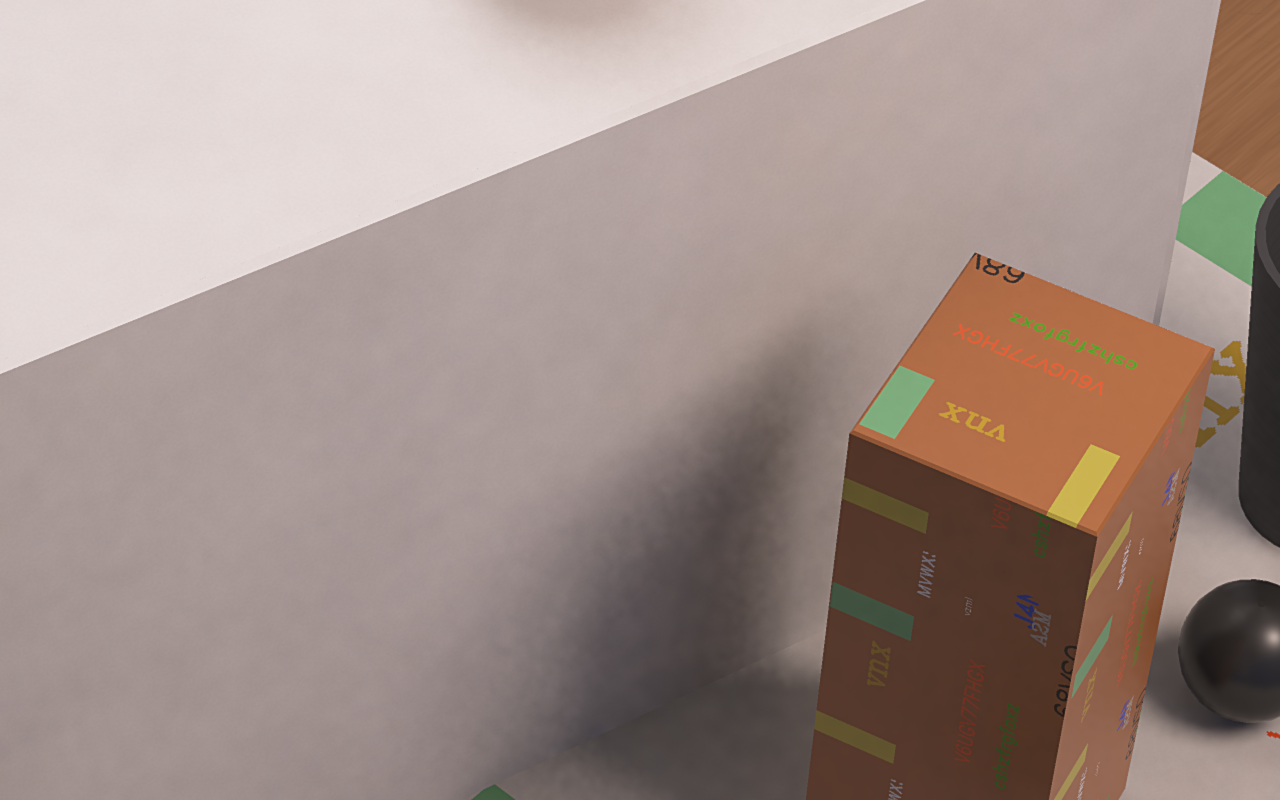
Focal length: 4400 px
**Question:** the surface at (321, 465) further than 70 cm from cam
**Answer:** Yes.

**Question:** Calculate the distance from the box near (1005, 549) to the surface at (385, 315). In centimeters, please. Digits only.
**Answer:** 17.1

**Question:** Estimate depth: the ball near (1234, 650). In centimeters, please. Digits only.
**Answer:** 129.0

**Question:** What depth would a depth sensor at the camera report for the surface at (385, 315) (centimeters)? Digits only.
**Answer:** 111.7

